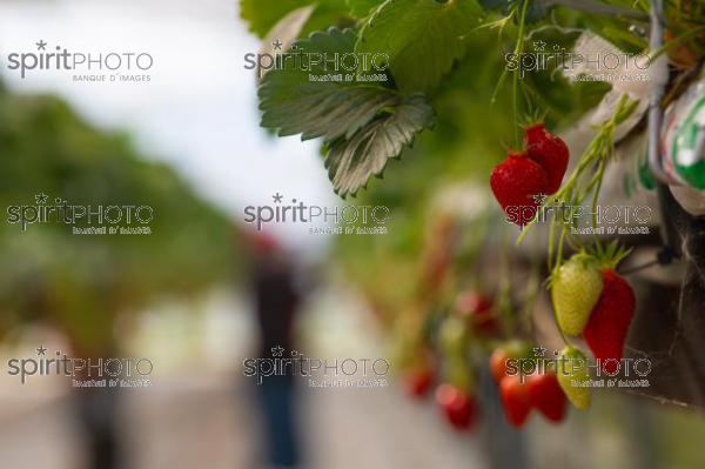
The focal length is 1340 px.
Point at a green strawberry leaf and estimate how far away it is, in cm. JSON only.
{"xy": [340, 111], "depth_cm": 62.3}
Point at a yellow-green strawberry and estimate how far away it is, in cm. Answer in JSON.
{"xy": [576, 292], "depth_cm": 62.5}
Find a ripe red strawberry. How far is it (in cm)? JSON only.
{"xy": [610, 320], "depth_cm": 63.8}
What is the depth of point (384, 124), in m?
0.614
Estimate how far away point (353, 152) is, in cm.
61.5
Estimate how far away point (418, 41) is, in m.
0.636
